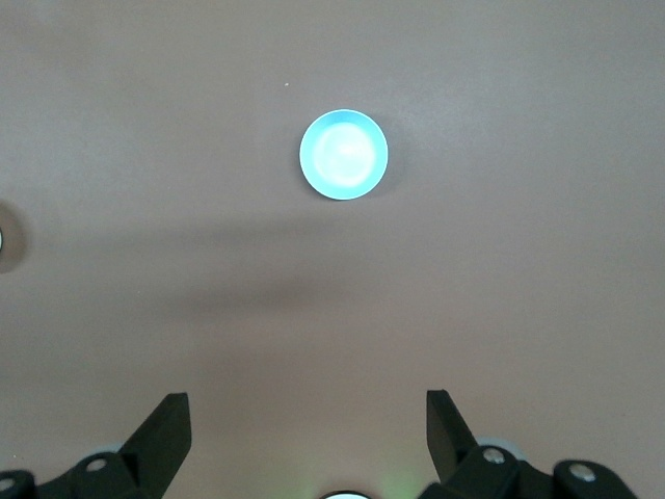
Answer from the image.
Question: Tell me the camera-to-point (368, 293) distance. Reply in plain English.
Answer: About 24.7 inches.

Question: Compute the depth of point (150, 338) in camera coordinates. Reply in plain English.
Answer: Depth: 25.9 inches.

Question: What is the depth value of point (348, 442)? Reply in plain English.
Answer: 26.7 inches, roughly.

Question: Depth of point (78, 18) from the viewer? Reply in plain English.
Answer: 22.0 inches from the camera.

